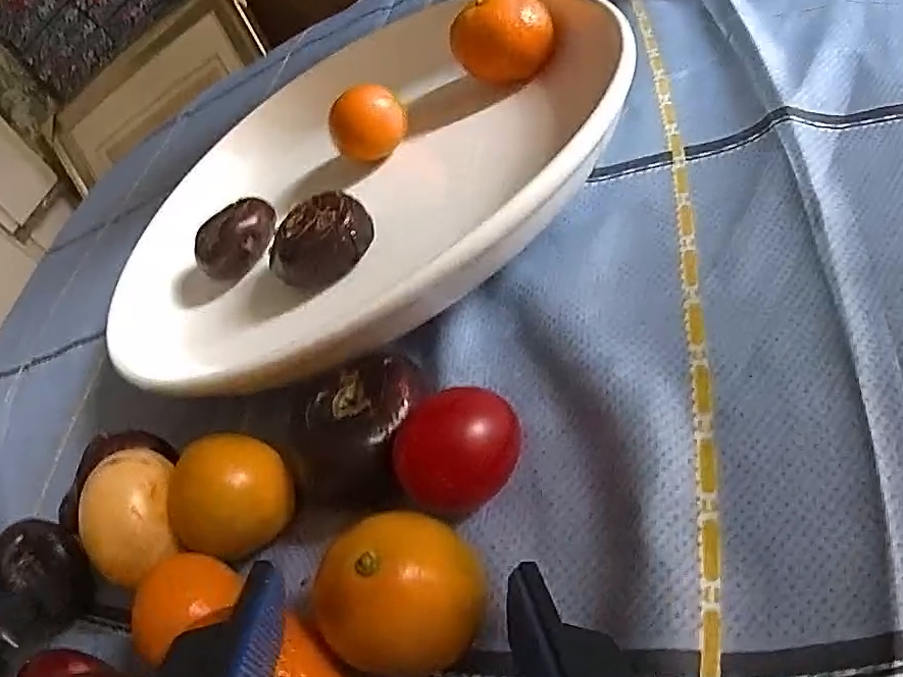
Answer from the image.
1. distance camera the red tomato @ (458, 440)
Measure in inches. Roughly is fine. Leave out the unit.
6
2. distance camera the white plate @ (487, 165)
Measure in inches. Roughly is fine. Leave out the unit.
9
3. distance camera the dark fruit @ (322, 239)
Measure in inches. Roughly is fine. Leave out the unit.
9
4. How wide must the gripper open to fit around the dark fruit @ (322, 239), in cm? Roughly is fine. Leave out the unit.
4
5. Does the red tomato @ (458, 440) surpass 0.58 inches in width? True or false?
True.
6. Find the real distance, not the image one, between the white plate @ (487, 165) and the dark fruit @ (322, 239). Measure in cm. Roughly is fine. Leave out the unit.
7
